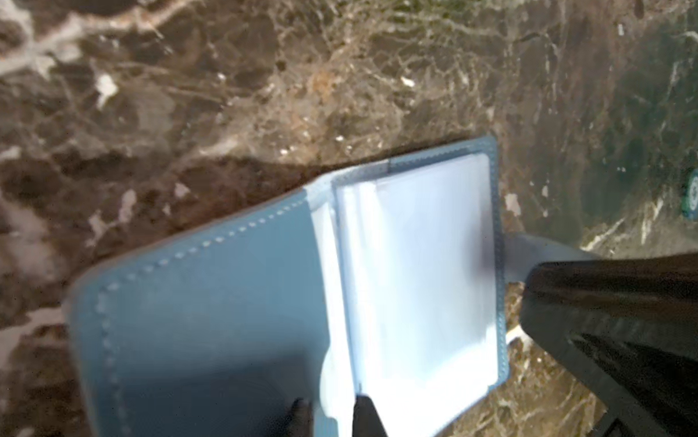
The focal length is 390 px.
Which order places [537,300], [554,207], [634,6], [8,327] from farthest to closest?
1. [634,6]
2. [554,207]
3. [537,300]
4. [8,327]

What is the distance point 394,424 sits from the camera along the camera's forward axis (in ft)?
0.484

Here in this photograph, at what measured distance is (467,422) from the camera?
183 millimetres

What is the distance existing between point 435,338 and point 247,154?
98mm

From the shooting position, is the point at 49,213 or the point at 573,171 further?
the point at 573,171

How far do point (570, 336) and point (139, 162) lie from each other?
5.37 inches

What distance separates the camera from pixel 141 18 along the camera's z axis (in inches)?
3.36

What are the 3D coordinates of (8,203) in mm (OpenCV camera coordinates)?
(-69, -3, 76)

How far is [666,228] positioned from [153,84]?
1.216 ft

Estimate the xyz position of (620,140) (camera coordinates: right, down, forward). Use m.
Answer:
(0.168, -0.046, 0.249)

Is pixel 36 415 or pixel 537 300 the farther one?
pixel 537 300

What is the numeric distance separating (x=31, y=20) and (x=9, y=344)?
0.062 meters

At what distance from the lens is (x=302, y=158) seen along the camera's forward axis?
115mm

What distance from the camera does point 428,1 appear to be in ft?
0.455

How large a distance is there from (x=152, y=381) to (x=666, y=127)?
0.358 m

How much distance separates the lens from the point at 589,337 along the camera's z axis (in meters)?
0.136

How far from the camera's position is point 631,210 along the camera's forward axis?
27.2 centimetres

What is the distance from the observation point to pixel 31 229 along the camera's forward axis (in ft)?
0.258

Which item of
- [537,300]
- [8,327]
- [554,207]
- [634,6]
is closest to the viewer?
[8,327]

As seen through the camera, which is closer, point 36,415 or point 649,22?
point 36,415

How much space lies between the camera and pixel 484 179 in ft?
0.537

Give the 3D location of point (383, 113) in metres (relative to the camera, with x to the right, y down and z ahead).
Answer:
(0.011, -0.034, 0.132)

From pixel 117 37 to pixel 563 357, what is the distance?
0.156 m
